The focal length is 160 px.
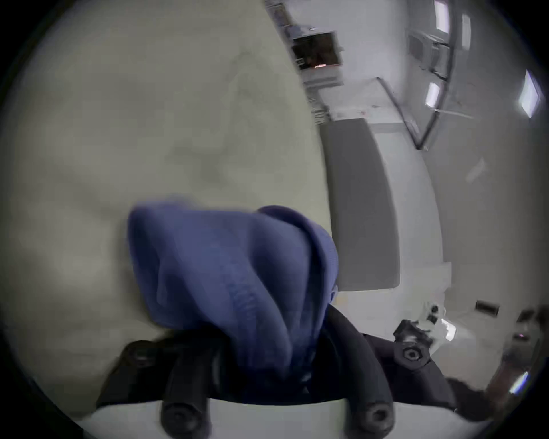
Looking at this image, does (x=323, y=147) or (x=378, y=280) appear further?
(x=323, y=147)

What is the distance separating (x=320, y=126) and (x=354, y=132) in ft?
1.07

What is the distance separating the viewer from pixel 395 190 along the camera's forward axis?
5211mm

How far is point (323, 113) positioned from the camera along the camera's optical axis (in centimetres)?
565.8

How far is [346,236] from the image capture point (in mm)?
1058

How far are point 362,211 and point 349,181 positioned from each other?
0.803ft

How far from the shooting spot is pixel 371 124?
232.15 inches

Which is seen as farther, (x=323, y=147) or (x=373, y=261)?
(x=323, y=147)

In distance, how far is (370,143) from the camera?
1.12 meters

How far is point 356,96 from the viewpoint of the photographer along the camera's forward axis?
5559mm

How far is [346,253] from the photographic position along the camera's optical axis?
1032 millimetres

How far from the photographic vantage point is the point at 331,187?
46.06 inches

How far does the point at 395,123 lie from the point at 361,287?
8418mm

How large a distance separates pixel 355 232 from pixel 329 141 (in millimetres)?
813

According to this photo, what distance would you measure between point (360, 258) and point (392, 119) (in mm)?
8316

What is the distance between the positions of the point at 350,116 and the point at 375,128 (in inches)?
51.38

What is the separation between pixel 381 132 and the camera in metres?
6.17

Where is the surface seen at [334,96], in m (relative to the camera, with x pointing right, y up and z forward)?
(2.756, 5.708, 5.792)

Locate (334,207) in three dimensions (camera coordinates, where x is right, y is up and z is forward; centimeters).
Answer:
(43.1, 9.0, 113.2)

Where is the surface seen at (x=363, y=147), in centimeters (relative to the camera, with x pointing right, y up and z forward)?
(73.7, 60.2, 113.3)
